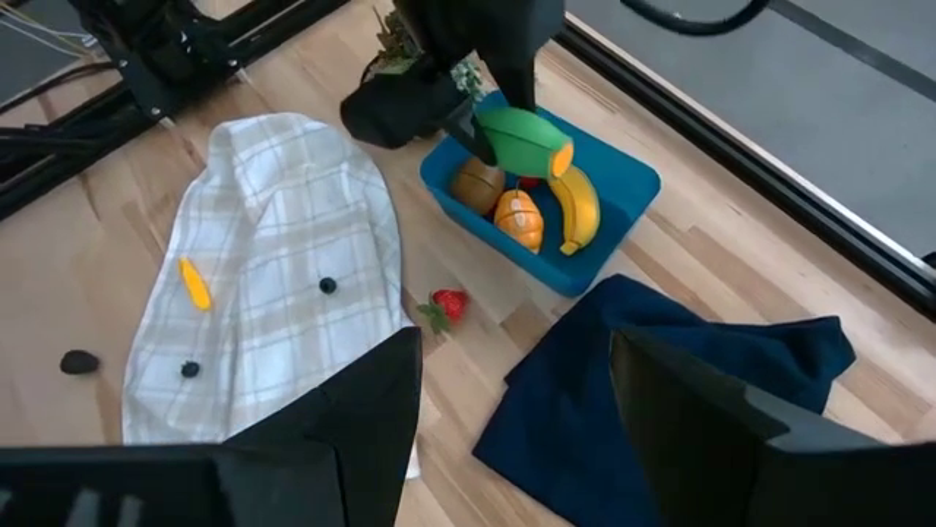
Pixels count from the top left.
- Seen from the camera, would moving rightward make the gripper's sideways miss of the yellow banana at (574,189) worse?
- no
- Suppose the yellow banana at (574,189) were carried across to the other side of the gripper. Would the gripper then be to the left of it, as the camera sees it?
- no
